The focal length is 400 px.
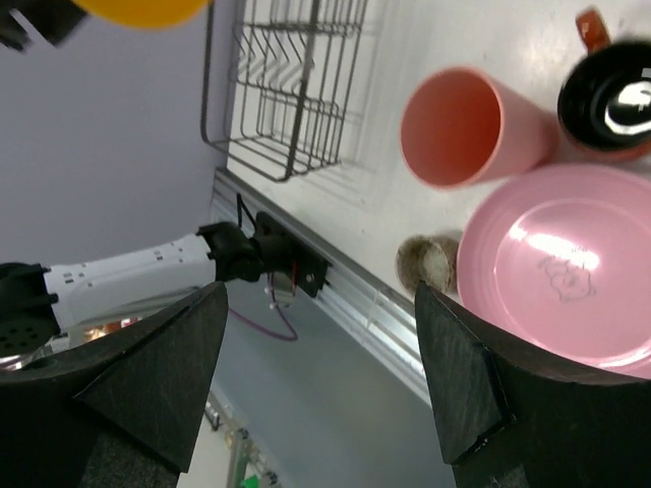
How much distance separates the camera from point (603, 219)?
324mm

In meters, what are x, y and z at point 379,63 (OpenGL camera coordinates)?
(0.058, 0.220, -0.490)

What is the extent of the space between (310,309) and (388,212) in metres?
0.23

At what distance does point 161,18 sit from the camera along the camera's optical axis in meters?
0.29

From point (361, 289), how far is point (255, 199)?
299 millimetres

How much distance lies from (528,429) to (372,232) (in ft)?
1.55

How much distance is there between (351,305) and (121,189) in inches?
19.63

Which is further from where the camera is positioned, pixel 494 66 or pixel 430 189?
pixel 430 189

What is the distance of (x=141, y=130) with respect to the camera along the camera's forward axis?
72.5 centimetres

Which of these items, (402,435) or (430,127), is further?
(402,435)

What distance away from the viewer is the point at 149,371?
0.287ft

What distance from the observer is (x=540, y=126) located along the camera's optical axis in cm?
30.6

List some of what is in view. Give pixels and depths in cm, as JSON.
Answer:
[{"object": "rack", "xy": [289, 86], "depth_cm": 63.3}]

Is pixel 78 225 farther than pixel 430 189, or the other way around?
pixel 78 225

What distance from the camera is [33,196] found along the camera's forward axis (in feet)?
2.19

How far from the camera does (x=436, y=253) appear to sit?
1.472 ft

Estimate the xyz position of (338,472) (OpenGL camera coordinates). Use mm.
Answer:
(8, -370, -637)

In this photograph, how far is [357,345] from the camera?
573 millimetres
